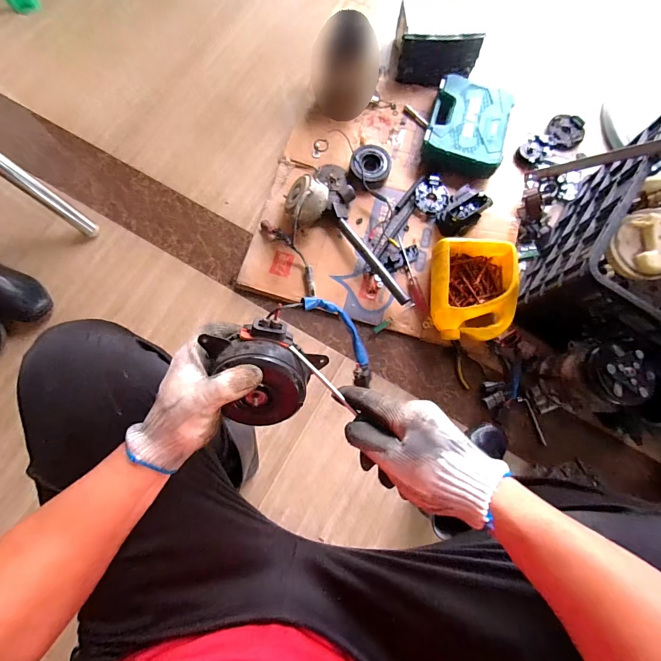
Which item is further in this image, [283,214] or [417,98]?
[417,98]

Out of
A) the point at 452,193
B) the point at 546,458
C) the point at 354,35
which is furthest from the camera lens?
the point at 452,193

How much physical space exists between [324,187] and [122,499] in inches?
27.68

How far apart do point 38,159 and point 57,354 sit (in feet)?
3.054

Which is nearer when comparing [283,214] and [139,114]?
[283,214]

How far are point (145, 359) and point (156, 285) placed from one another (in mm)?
520

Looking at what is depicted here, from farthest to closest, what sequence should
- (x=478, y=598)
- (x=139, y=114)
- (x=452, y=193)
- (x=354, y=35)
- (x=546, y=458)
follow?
(x=139, y=114), (x=452, y=193), (x=546, y=458), (x=354, y=35), (x=478, y=598)

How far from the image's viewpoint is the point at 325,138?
916 millimetres

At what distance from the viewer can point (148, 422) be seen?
30.9 centimetres

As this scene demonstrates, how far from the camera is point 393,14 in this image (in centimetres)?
103.8

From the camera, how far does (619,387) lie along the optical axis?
609 mm

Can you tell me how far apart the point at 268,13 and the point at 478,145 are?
0.813 m

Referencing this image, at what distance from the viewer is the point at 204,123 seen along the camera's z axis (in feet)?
3.096

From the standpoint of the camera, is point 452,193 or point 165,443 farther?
point 452,193

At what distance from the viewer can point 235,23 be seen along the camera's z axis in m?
1.070

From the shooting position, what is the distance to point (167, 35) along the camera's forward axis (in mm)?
1055

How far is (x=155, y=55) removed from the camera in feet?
3.355

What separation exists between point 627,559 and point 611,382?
0.477 metres

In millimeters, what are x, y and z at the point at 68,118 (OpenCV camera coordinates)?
(-746, -602, 968)

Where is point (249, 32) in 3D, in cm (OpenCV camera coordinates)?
(-25.2, -92.6, 105.7)

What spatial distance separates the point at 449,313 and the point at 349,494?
45.2cm

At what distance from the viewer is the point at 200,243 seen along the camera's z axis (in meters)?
0.865

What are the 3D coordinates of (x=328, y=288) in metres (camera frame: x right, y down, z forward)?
(-0.006, -0.102, 0.839)
